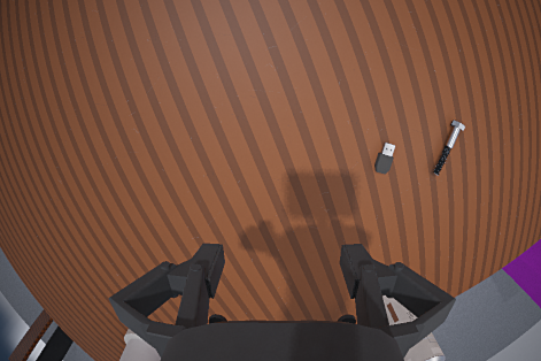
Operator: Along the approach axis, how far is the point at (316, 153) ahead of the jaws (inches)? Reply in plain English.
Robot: Looking down the gripper's axis, the fingertips are behind the point at (316, 153) by 5.3 in.
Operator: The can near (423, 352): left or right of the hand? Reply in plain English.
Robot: To line up with the can near (423, 352), the gripper must shift right.
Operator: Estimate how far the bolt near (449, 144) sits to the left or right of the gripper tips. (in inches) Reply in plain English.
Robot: For the fingers to line up with the bolt near (449, 144), the hand should shift 7.3 in right.
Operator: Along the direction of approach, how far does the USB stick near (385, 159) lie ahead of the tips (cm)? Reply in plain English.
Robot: Projected onto the approach axis, the distance from the fingertips to the USB stick near (385, 159) comes to 13.0 cm.
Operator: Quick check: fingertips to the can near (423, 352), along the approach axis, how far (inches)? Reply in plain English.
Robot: The can near (423, 352) lies ahead of the gripper tips, along the gripper axis, by 1.0 in.
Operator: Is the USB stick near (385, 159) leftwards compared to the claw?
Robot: no
